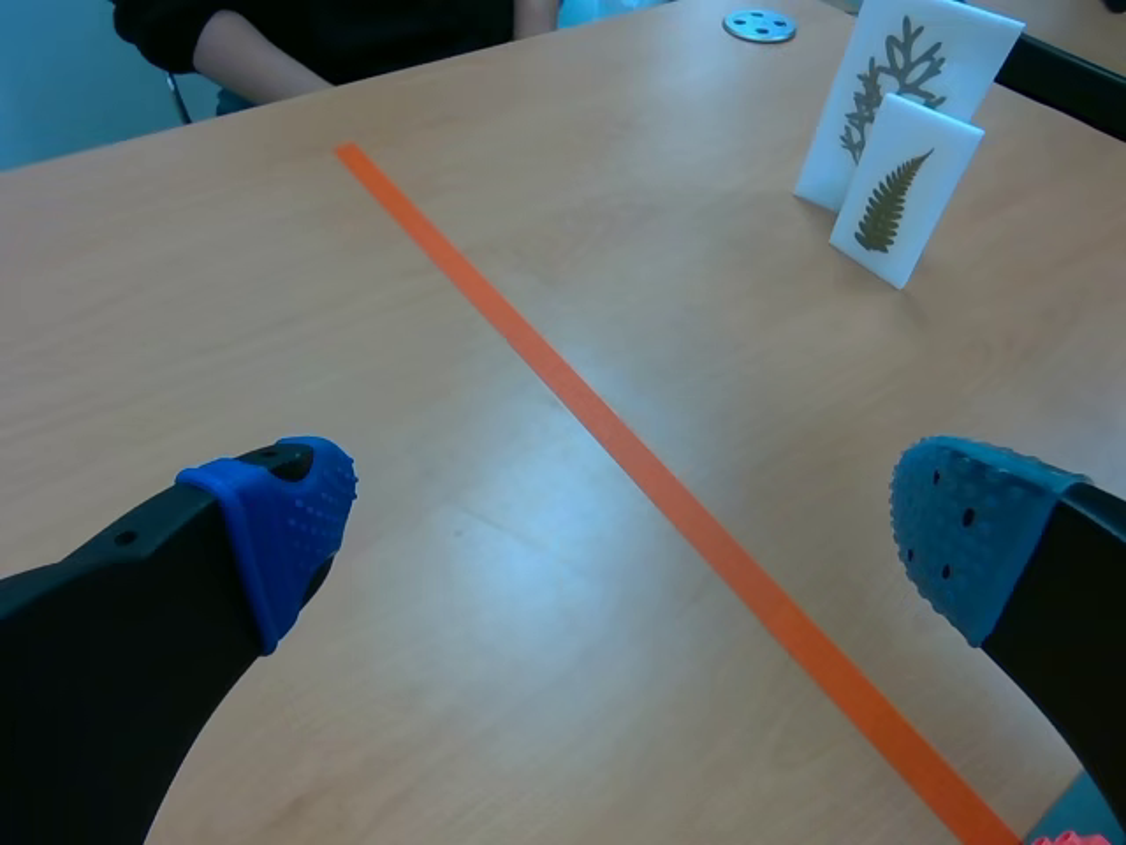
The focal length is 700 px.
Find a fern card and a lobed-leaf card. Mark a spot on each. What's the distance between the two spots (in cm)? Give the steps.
Fern card: at (898, 185), depth ≈ 43.6 cm
Lobed-leaf card: at (906, 69), depth ≈ 43.6 cm
Offset across the image ≈ 7.5 cm
Depth offset = 43.6 - 43.6 = 0.0 cm
Distance = √(offset across the image² + depth offset²) = √(7.5² + 0.0²) = 7.5 cm
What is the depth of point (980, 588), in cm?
8.9
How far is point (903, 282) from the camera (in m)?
0.460
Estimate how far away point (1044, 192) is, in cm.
54.3
